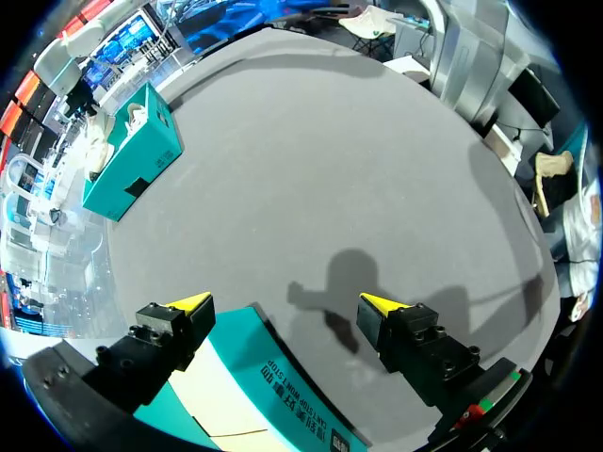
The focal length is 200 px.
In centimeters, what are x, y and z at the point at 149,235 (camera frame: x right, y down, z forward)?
(-33.5, 2.4, 36.9)

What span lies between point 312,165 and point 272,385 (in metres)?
0.336

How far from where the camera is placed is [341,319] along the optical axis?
260 millimetres

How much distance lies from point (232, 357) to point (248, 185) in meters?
0.281

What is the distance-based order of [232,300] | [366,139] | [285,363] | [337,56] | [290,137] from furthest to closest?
[337,56] > [290,137] > [366,139] > [232,300] > [285,363]

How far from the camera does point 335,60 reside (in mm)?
429

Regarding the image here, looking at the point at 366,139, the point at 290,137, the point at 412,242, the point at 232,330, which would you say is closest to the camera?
the point at 232,330

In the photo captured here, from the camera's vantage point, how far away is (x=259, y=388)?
15.0 centimetres

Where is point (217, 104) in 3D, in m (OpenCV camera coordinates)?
(-0.219, -0.341, 0.454)

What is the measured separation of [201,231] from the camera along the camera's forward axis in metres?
0.343

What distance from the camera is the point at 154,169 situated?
392 mm

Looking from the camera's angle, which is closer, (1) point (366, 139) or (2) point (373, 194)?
(2) point (373, 194)

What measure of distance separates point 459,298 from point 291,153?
39.2 centimetres

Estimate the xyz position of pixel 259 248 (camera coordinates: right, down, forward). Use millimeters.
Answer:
(-57, 36, 313)

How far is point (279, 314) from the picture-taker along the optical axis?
278 mm

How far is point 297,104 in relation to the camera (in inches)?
15.41

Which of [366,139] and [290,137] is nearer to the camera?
[366,139]

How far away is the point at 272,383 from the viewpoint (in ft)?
0.570

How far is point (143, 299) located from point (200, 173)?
1.030 ft

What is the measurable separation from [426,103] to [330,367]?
0.581 metres

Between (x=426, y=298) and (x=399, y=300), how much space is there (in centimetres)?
4.6

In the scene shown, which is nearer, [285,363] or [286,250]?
[285,363]

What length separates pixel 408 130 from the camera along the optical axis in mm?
323
